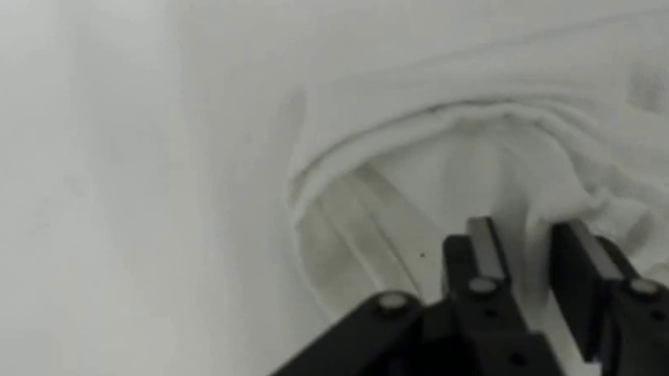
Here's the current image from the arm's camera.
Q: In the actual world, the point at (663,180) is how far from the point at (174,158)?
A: 6.5 inches
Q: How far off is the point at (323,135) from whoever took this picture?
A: 7.2 inches
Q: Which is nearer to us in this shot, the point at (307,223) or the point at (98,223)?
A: the point at (307,223)
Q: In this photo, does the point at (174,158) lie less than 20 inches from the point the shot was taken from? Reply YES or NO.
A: YES
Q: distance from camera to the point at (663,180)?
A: 6.6 inches
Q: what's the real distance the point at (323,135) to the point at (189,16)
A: 2.6 inches
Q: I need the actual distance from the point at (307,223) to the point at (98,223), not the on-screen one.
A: 3.8 inches
